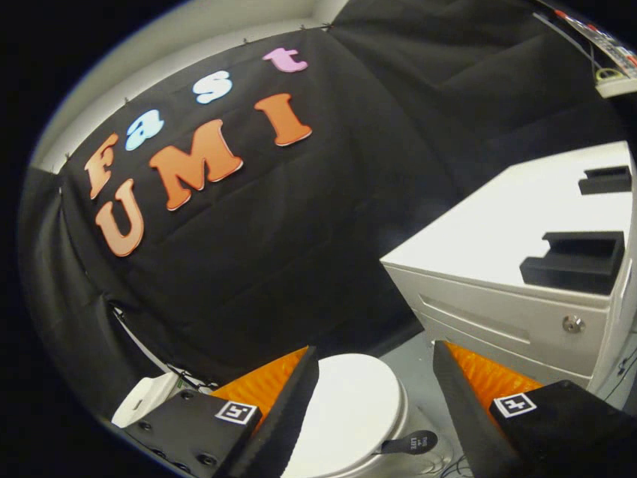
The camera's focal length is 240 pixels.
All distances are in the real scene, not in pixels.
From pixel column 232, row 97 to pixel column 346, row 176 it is 31.7 in.
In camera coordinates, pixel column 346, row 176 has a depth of 43.1 in.
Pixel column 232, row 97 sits 38.9 in from the camera.
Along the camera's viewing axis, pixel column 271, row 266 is 42.7 in out.
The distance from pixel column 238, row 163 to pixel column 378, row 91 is 33.4 in.
